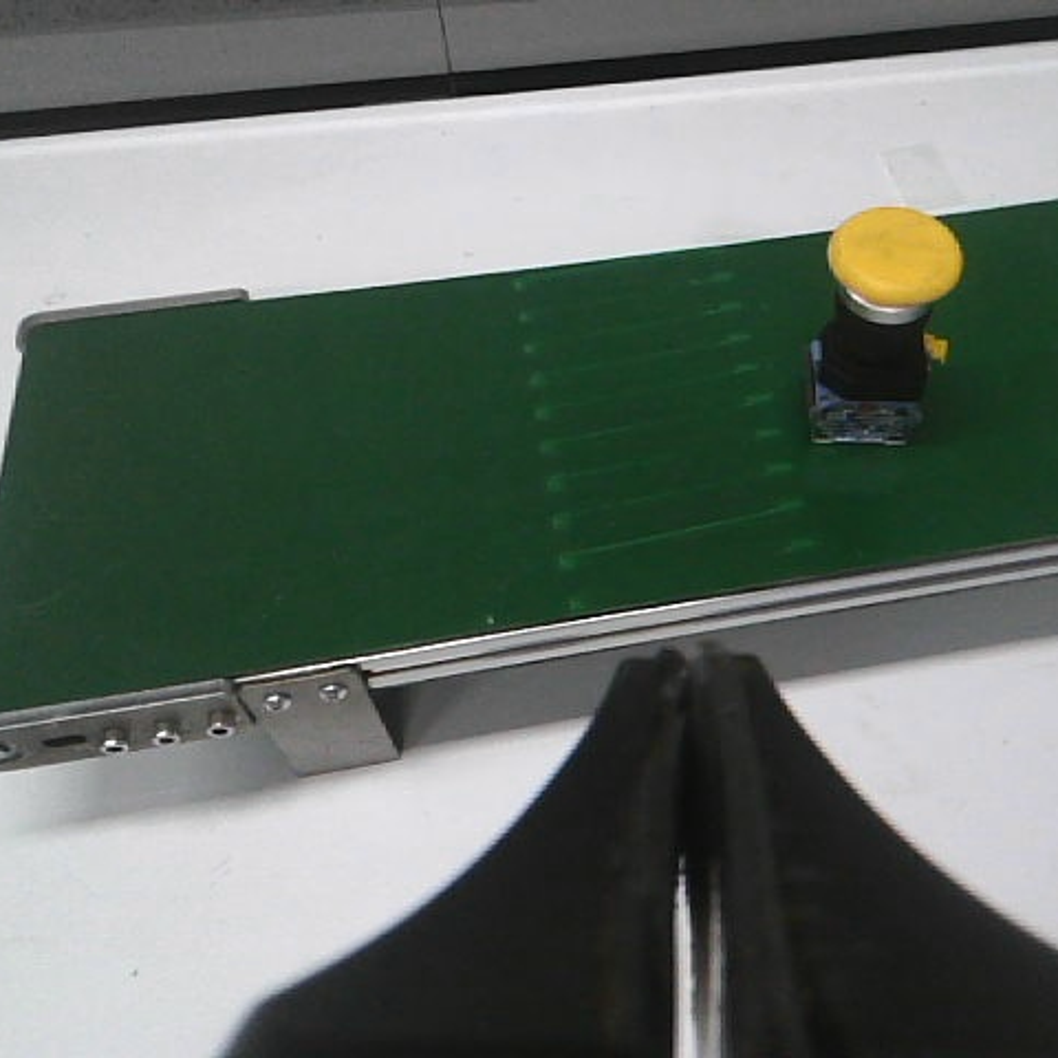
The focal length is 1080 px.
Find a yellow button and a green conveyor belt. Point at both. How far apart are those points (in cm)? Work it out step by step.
Yellow button: at (893, 254), depth ~ 29.9 cm
Green conveyor belt: at (252, 486), depth ~ 34.5 cm
Offset across the image ~ 20.6 cm
Depth offset = 34.5 - 29.9 = 4.6 cm
Total distance = sqrt(offset across the image**2 + depth offset**2) = sqrt(20.6**2 + 4.6**2) = 21.1 cm
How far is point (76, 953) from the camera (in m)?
0.331
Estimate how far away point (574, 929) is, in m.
0.066
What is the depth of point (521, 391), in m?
0.370
